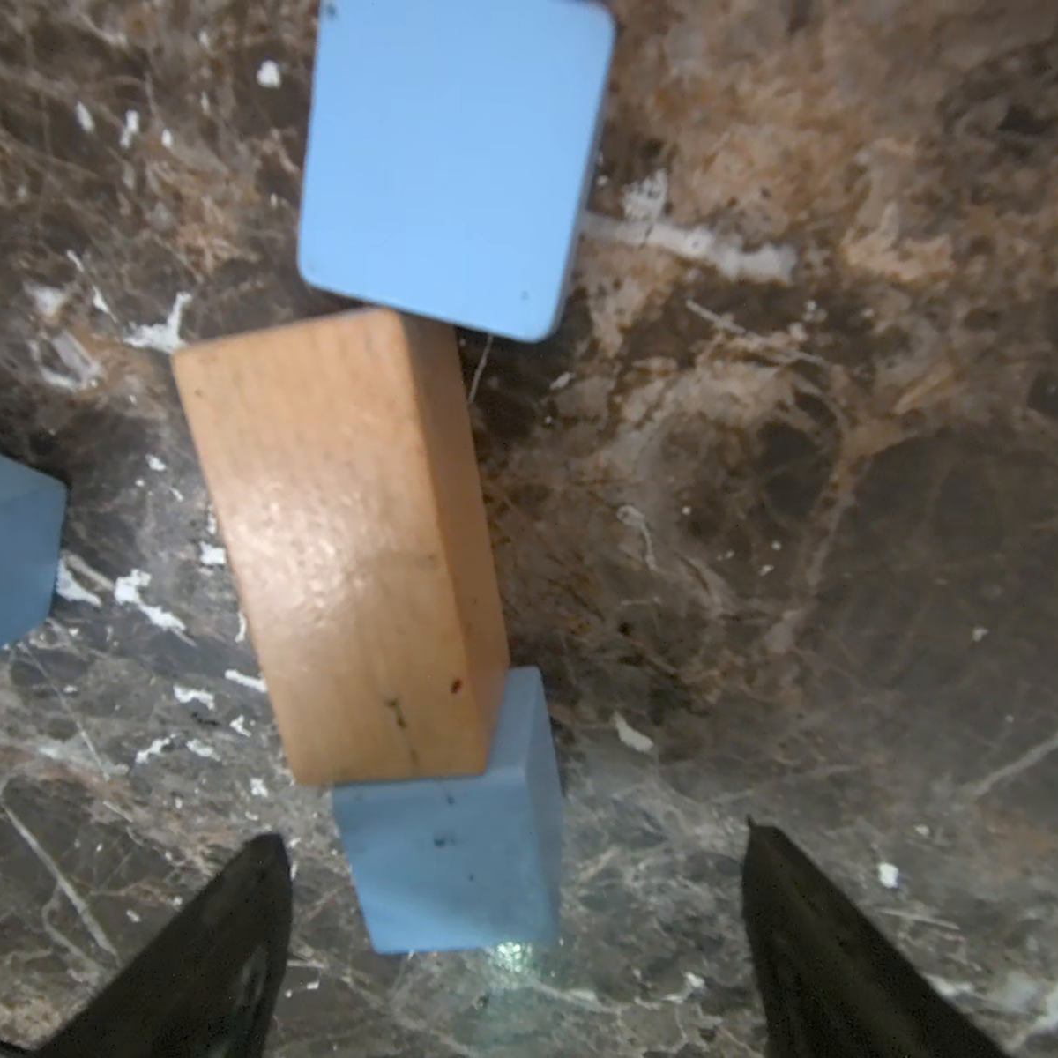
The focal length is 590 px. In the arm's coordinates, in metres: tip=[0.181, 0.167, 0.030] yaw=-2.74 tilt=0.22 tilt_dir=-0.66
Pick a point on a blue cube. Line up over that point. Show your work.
Blue cube: pixel (450, 823)
Spot straight below the gripper: (518, 862)
Gap right in the picture ≈ -0.009 m
Gap up in the picture ≈ 0.012 m
Picture right, in the arm's axes = (cos(yaw), sin(yaw)) = (cos(-2.74), sin(-2.74)) = (-0.920, -0.391)
Picture up, in the arm's axes = (-sin(yaw), cos(yaw)) = (0.391, -0.920)
Move = gap right × picture right + gap up × picture up = -0.009 × (-0.920, -0.391) + 0.012 × (0.391, -0.920) = (0.013, -0.008) m
New position = tip + move = (0.181, 0.167) + (0.013, -0.008) = (0.194, 0.159) m
Length of the move = √(0.013² + (-0.008)²) = 0.015 m
Lined up before moving (within 0.02 m)? 0.015 < 0.02, so yes
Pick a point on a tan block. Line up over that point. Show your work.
Tan block: pixel (340, 540)
Spot straight below the gripper: (518, 862)
Gap right in the picture ≈ -0.022 m
Gap up in the picture ≈ 0.052 m
Picture right, in the arm's axes = (cos(yaw), sin(yaw)) = (cos(-2.74), sin(-2.74)) = (-0.920, -0.391)
Picture up, in the arm's axes = (-sin(yaw), cos(yaw)) = (0.391, -0.920)
Move = gap right × picture right + gap up × picture up = -0.022 × (-0.920, -0.391) + 0.052 × (0.391, -0.920) = (0.041, -0.039) m
New position = tip + move = (0.181, 0.167) + (0.041, -0.039) = (0.222, 0.128) m
Length of the move = √(0.041² + (-0.039)²) = 0.057 m
Lined up before moving (within 0.02 m)? 0.057 ≥ 0.02, so no
